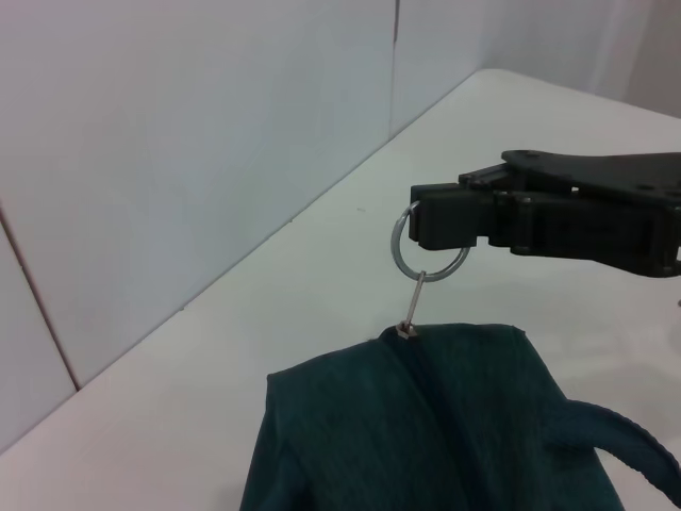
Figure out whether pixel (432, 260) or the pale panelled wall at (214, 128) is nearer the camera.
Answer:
pale panelled wall at (214, 128)
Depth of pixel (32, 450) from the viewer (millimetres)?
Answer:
404
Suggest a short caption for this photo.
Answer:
Gripper lifting fabric by a ring
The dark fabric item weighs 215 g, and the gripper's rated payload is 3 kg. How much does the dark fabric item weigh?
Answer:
The dark fabric item weighs 215 g.
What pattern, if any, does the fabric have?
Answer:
None, it's a plain solid colour
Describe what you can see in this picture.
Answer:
A black gripper holds a metal ring attached by a short cord to a dark teal fabric item, above a white surface beside a pale panelled wall.
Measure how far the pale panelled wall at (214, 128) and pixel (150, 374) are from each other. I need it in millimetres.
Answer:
173
